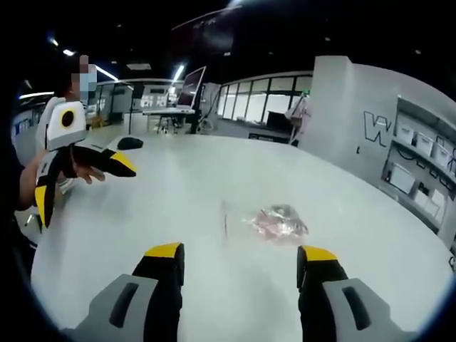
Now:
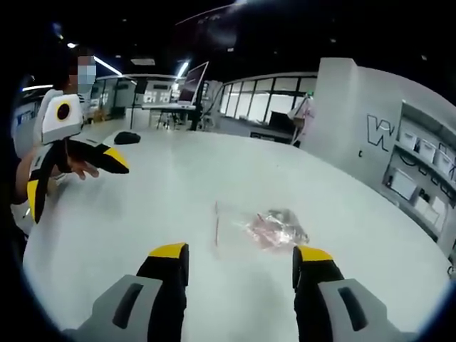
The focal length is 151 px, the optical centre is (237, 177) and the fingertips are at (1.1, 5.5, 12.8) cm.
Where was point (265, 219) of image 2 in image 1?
[268, 214]
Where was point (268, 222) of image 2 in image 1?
[271, 217]
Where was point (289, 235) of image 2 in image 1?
[290, 227]
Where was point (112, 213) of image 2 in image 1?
[119, 216]
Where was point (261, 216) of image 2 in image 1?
[264, 211]
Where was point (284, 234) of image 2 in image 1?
[286, 226]
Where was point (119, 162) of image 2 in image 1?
[126, 165]
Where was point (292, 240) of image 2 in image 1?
[293, 232]
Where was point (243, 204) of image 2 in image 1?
[244, 203]
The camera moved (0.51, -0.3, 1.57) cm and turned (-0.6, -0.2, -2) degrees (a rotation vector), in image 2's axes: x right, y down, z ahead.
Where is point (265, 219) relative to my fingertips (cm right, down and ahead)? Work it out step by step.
Match in image 1: (268, 214)
Lens distortion: small
With the camera's turn undone = (268, 214) rotated by (0.6, 0.2, 2) degrees = (267, 213)
Disparity in y = 213 − 219 = -6 px, too small to triangulate
Depth by eye ≈ 20.6 cm
Right of the camera ≈ 4.0 cm
Down from the camera ≈ 5.9 cm
Offset = (right, down, depth) − fingertips = (4.0, 5.9, 20.6) − (1.1, 5.5, 12.8) = (2.9, 0.4, 7.8) cm
Between the fingers? no
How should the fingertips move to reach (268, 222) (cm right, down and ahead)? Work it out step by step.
Match in image 1: (271, 217)
Lens distortion: small
With the camera's turn undone = (271, 217) rotated by (0.6, 0.2, 2) degrees = (270, 217)
Disparity in y = 217 − 222 = -5 px, too small to triangulate
Depth by eye ≈ 19.9 cm
Right of the camera ≈ 4.3 cm
Down from the camera ≈ 6.3 cm
Offset = (right, down, depth) − fingertips = (4.3, 6.3, 19.9) − (1.1, 5.5, 12.8) = (3.2, 0.8, 7.1) cm
Between the fingers? no
